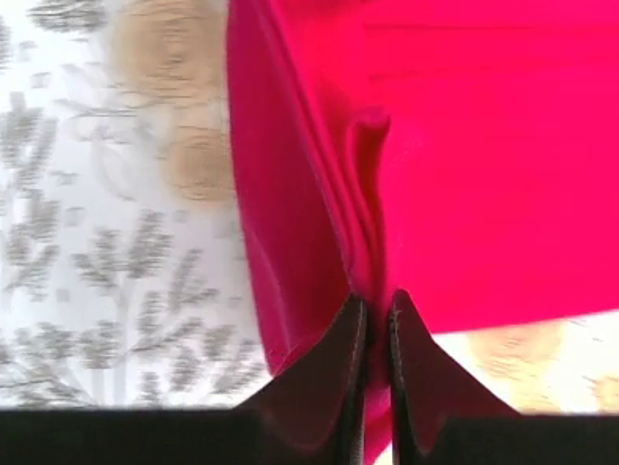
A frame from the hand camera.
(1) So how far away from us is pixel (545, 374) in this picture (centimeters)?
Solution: Estimated at 25.3 cm.
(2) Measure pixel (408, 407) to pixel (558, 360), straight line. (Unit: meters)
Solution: Estimated: 0.198 m.
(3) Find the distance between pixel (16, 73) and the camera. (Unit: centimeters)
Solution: Maybe 22.1 cm.
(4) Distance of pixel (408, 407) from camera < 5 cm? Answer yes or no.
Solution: No.
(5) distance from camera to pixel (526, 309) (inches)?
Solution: Looks like 9.6 in.
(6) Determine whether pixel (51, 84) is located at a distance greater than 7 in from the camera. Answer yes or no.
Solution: Yes.
